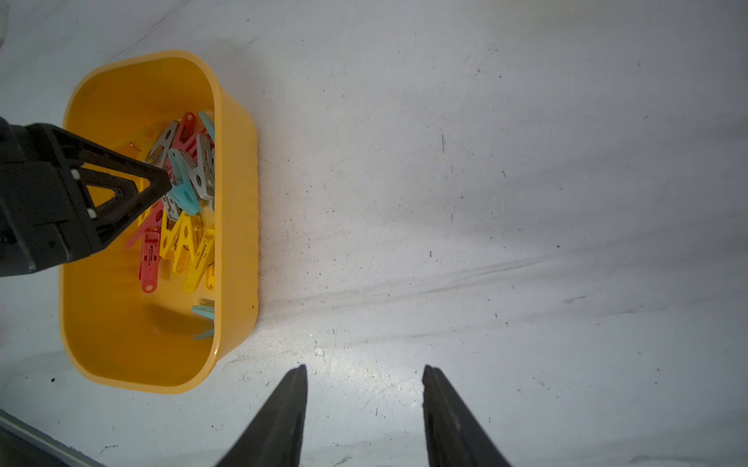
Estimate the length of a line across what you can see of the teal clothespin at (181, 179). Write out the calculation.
Real size ≈ 5.8 cm
Opposite edges: (177, 149), (186, 212)
Size in pixels = sqrt((186 - 177)^2 + (212 - 149)^2) = 64 px
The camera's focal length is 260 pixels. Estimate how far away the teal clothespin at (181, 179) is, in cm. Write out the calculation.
Depth = focal length * real size / size in pixels = 260 * 5.8 / 64 = 23.6 cm
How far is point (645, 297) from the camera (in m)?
0.18
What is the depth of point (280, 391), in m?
0.08
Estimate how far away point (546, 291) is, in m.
0.20
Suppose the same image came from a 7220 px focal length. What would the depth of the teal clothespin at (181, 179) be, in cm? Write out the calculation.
Depth = focal length * real size / size in pixels = 7220 * 5.8 / 64 = 654.3 cm
